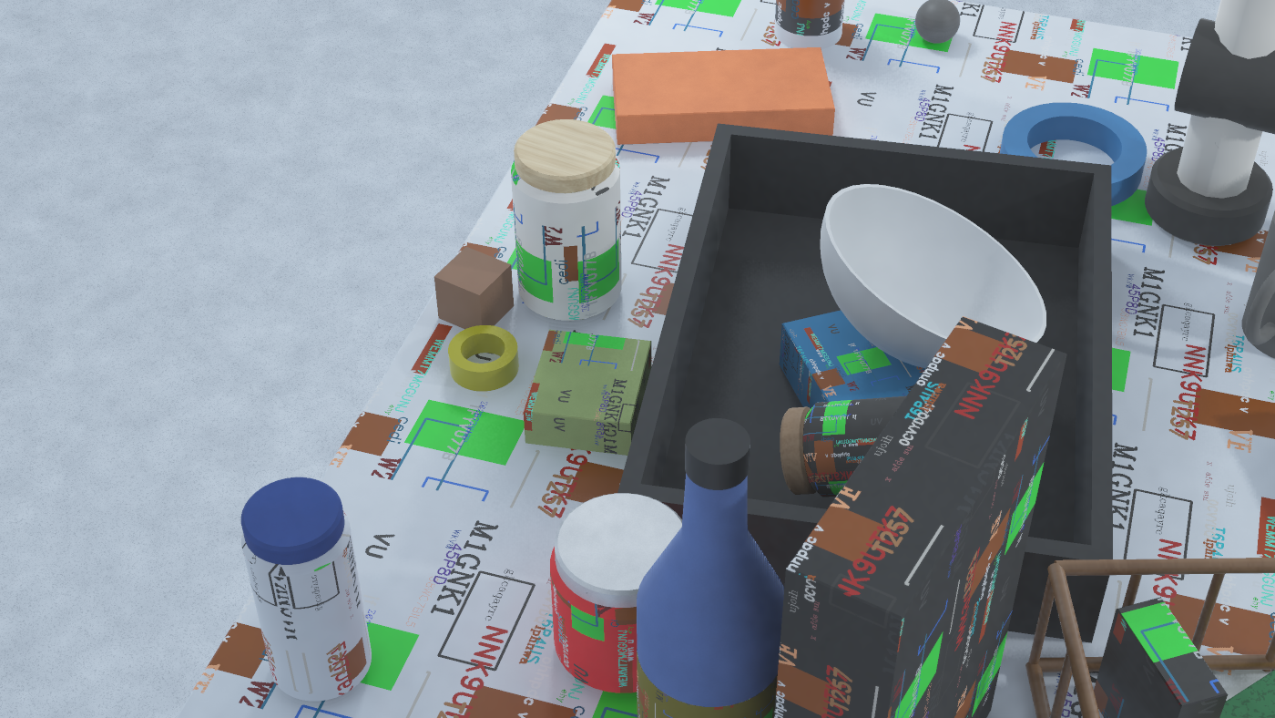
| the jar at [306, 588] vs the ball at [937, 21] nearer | jar |
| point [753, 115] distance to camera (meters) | 1.49 |
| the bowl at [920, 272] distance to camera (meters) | 1.29 |
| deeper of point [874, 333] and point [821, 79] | point [821, 79] |
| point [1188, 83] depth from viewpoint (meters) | 1.33 |
